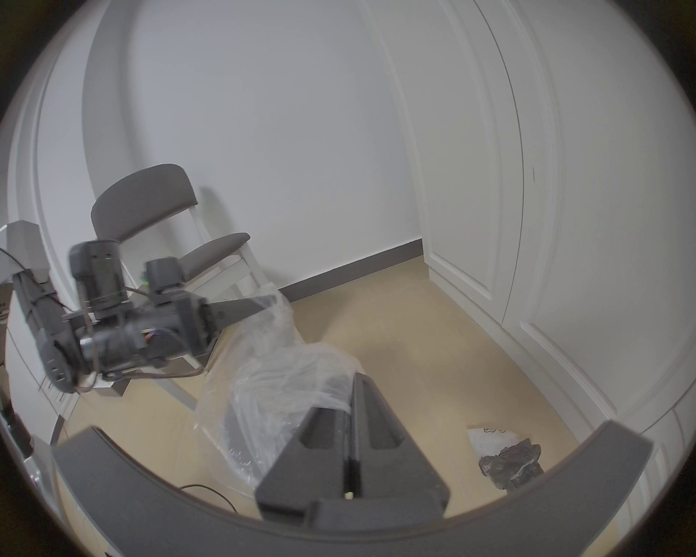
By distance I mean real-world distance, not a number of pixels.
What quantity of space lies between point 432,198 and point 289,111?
0.619 metres

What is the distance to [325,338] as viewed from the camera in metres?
0.656

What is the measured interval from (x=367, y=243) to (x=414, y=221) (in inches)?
10.25

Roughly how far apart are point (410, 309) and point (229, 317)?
1.974ft

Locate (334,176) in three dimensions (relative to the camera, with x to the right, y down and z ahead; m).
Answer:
(-0.055, -0.413, 0.702)

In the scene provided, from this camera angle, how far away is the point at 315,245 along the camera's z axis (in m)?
0.823

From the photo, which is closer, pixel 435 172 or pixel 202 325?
pixel 202 325

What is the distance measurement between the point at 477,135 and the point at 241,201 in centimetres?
79.8

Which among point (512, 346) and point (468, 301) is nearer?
point (512, 346)

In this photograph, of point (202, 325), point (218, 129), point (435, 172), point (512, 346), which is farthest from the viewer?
point (218, 129)

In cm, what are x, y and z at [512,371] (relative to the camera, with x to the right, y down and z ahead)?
(41.5, 23.3, 34.8)

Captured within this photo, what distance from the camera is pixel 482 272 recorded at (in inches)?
16.04

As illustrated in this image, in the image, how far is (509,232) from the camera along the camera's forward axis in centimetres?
28.6

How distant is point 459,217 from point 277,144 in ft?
2.250

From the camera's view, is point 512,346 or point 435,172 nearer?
point 512,346

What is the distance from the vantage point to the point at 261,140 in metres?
0.579

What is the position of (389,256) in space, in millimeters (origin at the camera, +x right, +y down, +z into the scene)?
(207, -111, 917)

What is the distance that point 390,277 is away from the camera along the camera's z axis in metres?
0.871

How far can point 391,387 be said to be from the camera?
437mm

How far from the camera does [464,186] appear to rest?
358mm

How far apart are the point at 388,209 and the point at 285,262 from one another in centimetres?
52.4

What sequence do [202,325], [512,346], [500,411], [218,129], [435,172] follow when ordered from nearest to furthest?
[202,325], [500,411], [512,346], [435,172], [218,129]

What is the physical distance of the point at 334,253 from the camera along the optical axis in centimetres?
85.8
